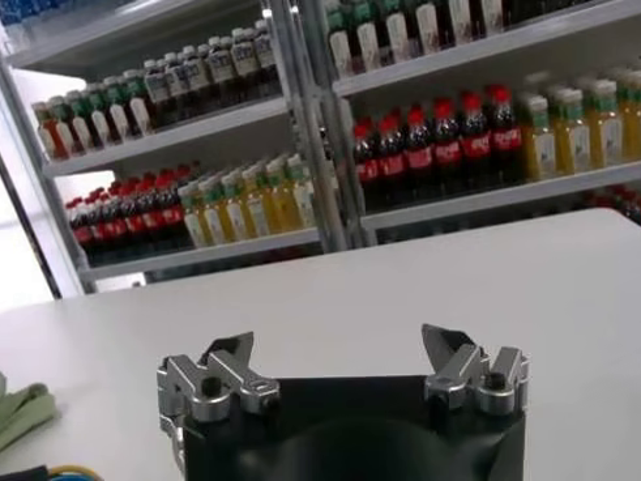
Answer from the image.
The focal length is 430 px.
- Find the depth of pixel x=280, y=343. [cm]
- Roughly 48.8 cm.
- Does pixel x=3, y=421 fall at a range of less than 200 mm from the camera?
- no
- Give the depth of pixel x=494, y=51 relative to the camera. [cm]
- About 101.7 cm.
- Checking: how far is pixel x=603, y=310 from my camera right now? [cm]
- Around 38.9 cm.
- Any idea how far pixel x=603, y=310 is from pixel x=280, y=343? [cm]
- It's about 32.5 cm.
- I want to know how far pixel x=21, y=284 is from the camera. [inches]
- Depth: 97.9 in.
